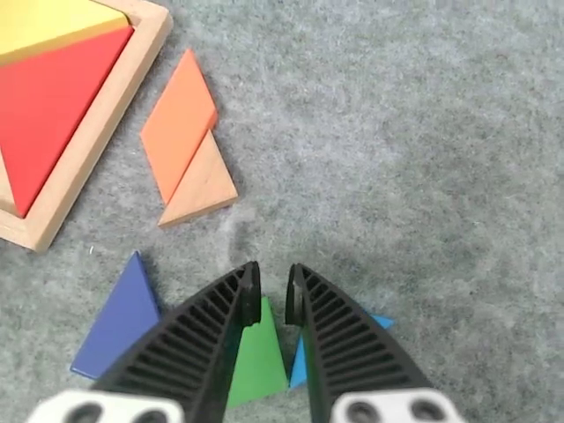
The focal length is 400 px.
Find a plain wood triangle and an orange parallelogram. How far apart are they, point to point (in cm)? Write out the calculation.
Plain wood triangle: pixel (204, 189), depth ~ 17.4 cm
Orange parallelogram: pixel (181, 123), depth ~ 18.2 cm
Gap in the image plane ~ 3.3 cm
Depth gap = 18.2 - 17.4 = 0.8 cm
Distance = sqrt(gap in the image plane**2 + depth gap**2) = sqrt(3.3**2 + 0.8**2) = 3.4 cm
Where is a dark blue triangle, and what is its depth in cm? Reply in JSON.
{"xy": [118, 322], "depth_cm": 15.6}
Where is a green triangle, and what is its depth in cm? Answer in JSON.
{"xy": [260, 361], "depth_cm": 15.7}
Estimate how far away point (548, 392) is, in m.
0.166
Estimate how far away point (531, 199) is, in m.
0.189
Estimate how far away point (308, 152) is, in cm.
19.0
